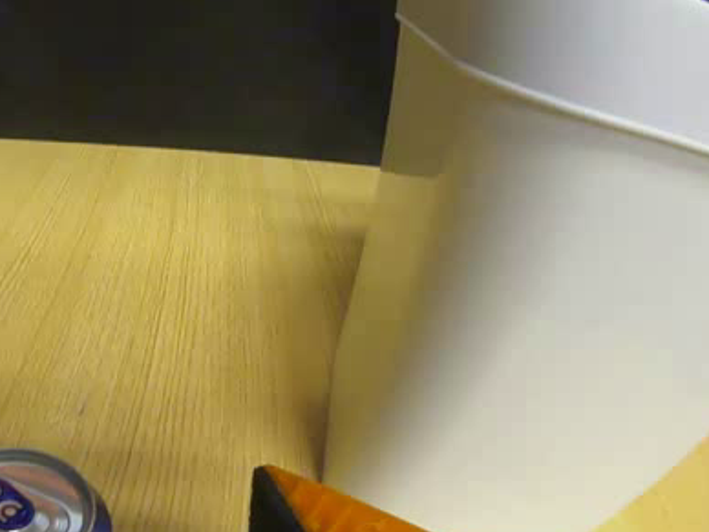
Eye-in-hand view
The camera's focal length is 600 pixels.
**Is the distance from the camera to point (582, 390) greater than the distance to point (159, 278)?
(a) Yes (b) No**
(b) No

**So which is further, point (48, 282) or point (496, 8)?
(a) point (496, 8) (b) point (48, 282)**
(b) point (48, 282)

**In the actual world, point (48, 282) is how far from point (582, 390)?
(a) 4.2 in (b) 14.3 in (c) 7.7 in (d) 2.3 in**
(b) 14.3 in

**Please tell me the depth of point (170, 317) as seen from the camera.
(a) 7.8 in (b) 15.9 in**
(b) 15.9 in

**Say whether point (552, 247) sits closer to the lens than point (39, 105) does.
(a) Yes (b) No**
(a) Yes

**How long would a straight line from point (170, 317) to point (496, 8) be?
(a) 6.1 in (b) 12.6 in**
(b) 12.6 in

